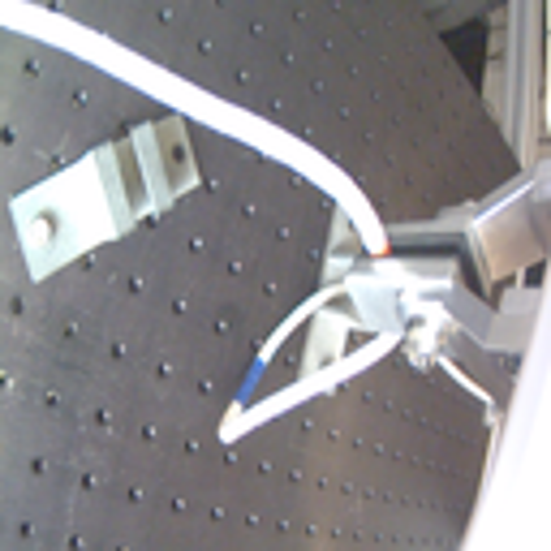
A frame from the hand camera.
### How far away from the viewer does the surface at x=36, y=230 sit in millimetres? Roughly is fine. Number only.
179

### Does the surface at x=66, y=225 or the surface at x=191, y=350 sit farther from the camera?
surface at x=191, y=350

### Let me know whether the surface at x=109, y=484 is farther from the camera than 500 millimeters.
no

### what depth is the surface at x=333, y=32 at
Report lengths in millimetres. Roughly is fine. Number only.
282

### Measure how far the surface at x=36, y=230 and the surface at x=333, y=32 are from each other. Report lengths in millimetres. Roughly is fine. Number only.
204

